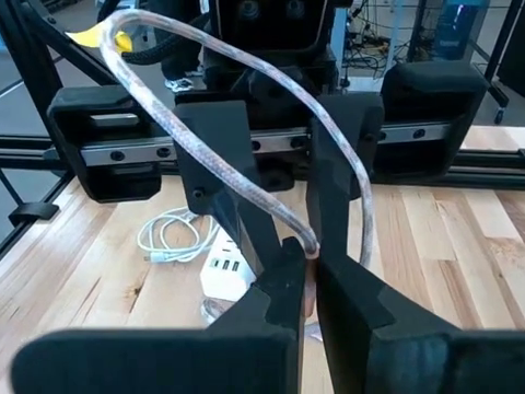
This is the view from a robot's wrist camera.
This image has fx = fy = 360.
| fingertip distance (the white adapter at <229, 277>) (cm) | 25.2 |
